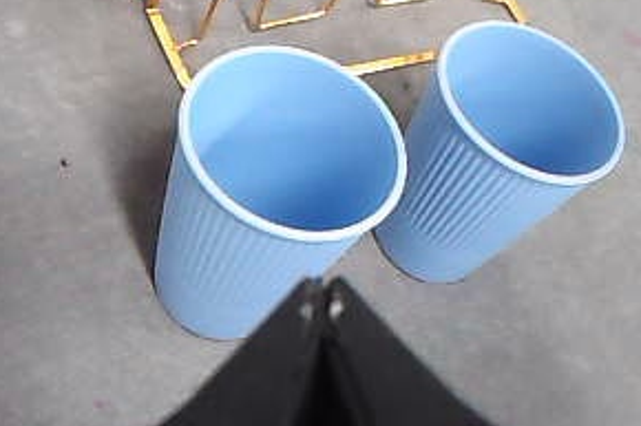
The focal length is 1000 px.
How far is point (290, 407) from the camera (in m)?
0.098
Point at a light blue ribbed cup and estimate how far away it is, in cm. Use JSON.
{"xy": [518, 124], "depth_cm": 45.9}
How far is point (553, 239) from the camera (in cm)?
50.8
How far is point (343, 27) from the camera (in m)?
0.551
